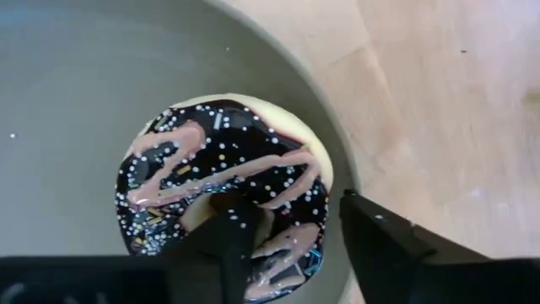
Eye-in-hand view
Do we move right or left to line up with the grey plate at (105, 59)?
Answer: Left.
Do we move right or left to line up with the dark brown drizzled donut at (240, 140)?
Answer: Left.
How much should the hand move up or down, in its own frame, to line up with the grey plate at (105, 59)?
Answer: Up 5.3 cm.
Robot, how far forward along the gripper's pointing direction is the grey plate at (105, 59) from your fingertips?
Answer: ~1.3 cm.
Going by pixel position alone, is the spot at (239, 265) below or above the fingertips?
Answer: Below.
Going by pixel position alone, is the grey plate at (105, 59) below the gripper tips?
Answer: No.
